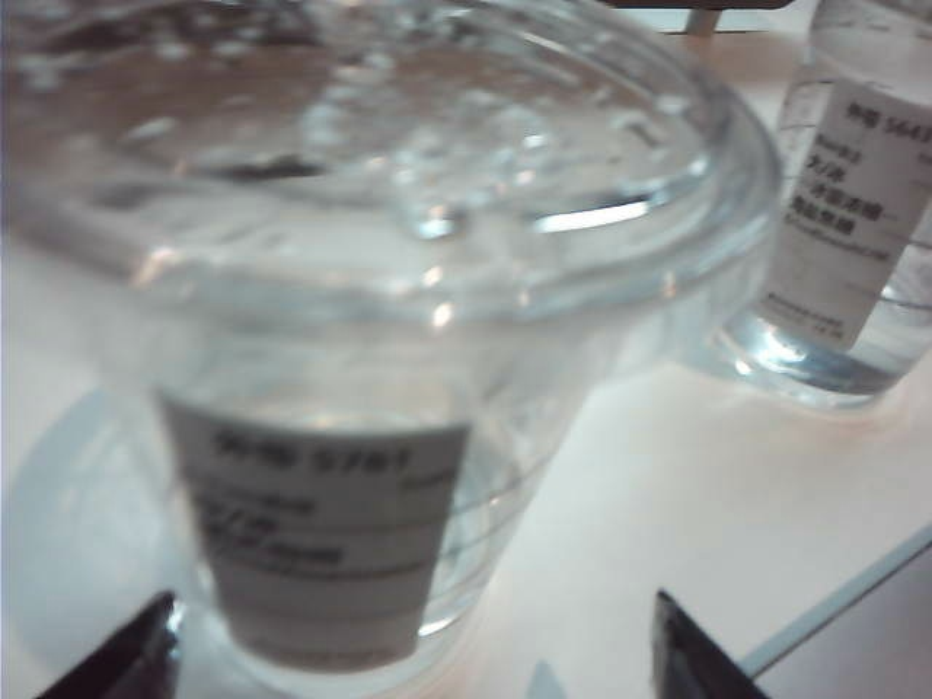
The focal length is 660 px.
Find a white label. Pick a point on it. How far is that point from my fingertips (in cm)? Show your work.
Where the fingertips would meet: pixel (413, 616), depth ≈ 9.5 cm
White label: pixel (859, 200), depth ≈ 17.1 cm
Ahead = object depth - fingertip depth = 17.1 - 9.5 = 7.6 cm
Right of the fingertips ≈ 10.7 cm
Down from the fingertips ≈ -7.7 cm
Total distance = sqrt(ahead^2 + right^2 + down^2) = sqrt(7.6^2 + 10.7^2 + (-7.7)^2) = 15.2 cm
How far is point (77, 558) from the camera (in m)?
0.144
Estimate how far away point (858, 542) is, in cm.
17.8
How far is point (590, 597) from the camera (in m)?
0.155
